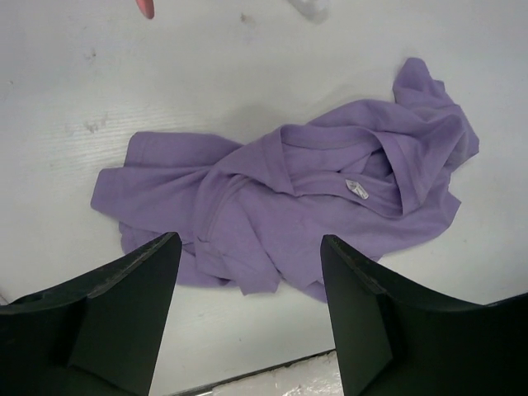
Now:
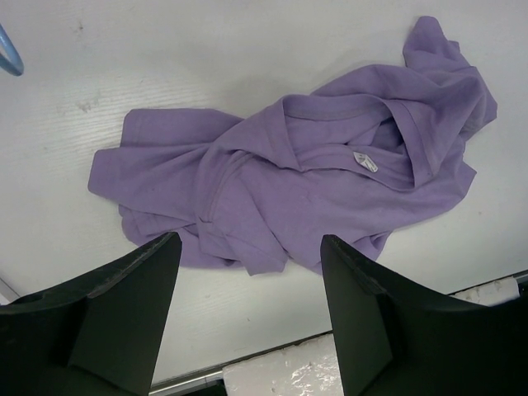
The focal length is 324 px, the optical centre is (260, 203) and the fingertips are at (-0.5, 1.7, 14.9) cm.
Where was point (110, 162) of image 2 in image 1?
[114, 181]
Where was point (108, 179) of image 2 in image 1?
[111, 197]
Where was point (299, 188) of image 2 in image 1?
[293, 212]
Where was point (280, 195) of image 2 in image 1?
[276, 218]
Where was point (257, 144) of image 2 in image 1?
[255, 169]
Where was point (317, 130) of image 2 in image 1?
[312, 158]
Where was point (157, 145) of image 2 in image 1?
[159, 166]
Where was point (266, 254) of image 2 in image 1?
[261, 274]
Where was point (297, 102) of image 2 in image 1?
[294, 131]
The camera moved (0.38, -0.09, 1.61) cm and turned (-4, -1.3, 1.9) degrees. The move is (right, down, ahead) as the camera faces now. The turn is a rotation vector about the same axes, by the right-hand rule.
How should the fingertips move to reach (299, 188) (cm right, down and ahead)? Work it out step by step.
Match in image 1: (293, 212)
Lens distortion: small
Corrected for the turn = (293, 212) rotated by (4, 1.3, -1.9) degrees = (300, 188)
Parallax in x = 300 - 299 = 1 px, too small to triangulate
Depth ≈ 31.9 cm
Right of the camera = (x - centre x) * depth / focal length = (299 - 260) * 31.9 / 324 = 3.8 cm
Down from the camera = (y - centre y) * depth / focal length = (188 - 203) * 31.9 / 324 = -1.5 cm
Offset = (right, down, depth) - fingertips = (3.8, -1.5, 31.9) - (-0.5, 1.7, 14.9) = (4.3, -3.2, 17.0) cm
Between the fingers? no
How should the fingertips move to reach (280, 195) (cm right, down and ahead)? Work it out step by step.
Match in image 1: (276, 218)
Lens distortion: small
Corrected for the turn = (276, 218) rotated by (4, 1.3, -1.9) degrees = (283, 195)
Parallax in x = 283 - 280 = 3 px, too small to triangulate
Depth ≈ 31.3 cm
Right of the camera = (x - centre x) * depth / focal length = (280 - 260) * 31.3 / 324 = 1.9 cm
Down from the camera = (y - centre y) * depth / focal length = (195 - 203) * 31.3 / 324 = -0.8 cm
Offset = (right, down, depth) - fingertips = (1.9, -0.8, 31.3) - (-0.5, 1.7, 14.9) = (2.4, -2.5, 16.4) cm
Between the fingers? no
